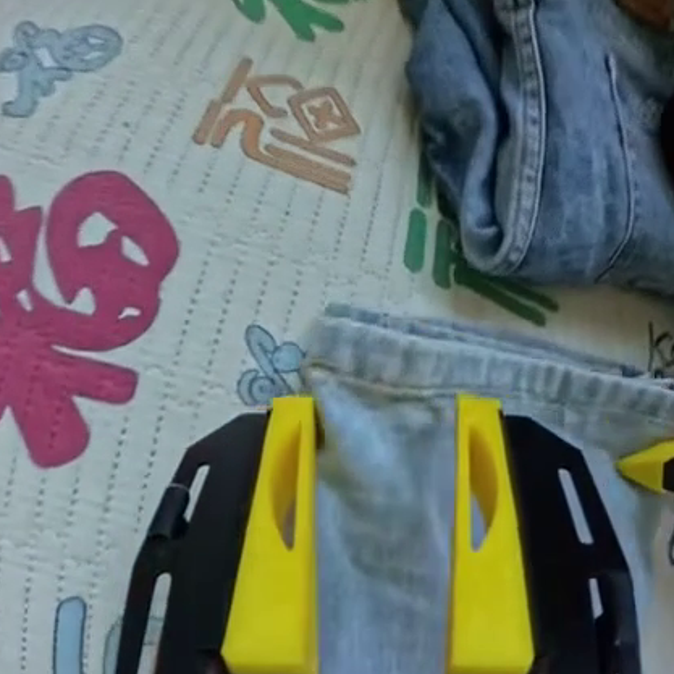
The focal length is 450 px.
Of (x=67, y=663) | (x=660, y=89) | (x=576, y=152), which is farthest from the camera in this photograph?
(x=660, y=89)

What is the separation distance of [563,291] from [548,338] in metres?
0.04

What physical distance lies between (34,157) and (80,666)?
24.8 cm

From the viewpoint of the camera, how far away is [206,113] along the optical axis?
0.23 metres

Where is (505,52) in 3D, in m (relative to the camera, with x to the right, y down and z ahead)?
(0.099, -0.181, 0.243)

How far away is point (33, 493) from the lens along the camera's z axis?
17.0 centimetres

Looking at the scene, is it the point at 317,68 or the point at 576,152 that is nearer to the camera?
the point at 576,152

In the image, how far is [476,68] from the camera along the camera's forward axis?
0.25 meters

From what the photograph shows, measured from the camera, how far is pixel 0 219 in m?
0.19

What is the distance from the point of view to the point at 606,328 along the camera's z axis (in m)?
0.30

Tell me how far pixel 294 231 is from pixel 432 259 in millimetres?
81

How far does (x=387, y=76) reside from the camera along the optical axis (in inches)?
11.08

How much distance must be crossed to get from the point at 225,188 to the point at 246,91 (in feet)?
0.23

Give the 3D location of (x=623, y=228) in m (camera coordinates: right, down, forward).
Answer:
(0.165, -0.068, 0.231)

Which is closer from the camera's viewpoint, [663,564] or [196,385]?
[196,385]

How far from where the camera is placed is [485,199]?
233mm

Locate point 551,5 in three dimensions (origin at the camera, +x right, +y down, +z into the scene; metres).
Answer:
(0.125, -0.211, 0.221)

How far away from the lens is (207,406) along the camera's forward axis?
7.90 inches

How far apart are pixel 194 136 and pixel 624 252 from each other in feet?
0.84

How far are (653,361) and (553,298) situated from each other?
0.12m

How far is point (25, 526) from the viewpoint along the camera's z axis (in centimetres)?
16.6

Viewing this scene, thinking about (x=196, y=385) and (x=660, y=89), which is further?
(x=660, y=89)

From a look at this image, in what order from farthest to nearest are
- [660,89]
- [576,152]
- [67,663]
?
1. [660,89]
2. [576,152]
3. [67,663]
